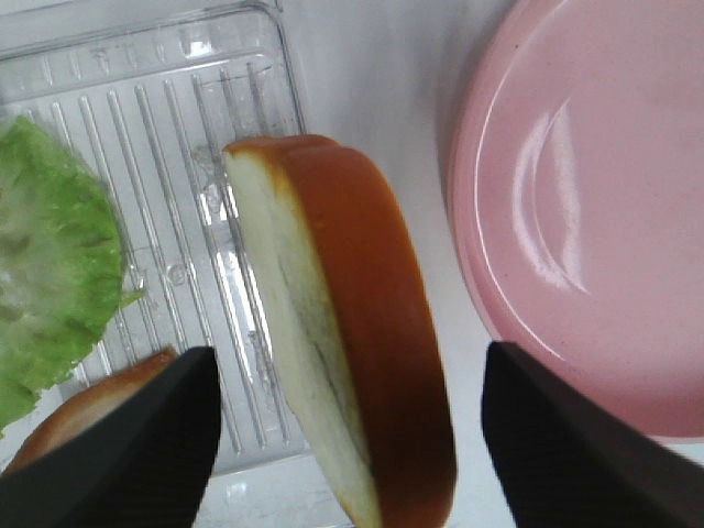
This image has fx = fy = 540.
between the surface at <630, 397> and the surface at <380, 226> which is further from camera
the surface at <630, 397>
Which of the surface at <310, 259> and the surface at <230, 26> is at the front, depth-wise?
the surface at <310, 259>
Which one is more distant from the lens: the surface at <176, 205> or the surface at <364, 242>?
the surface at <176, 205>
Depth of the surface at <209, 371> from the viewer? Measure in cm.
10.9 cm
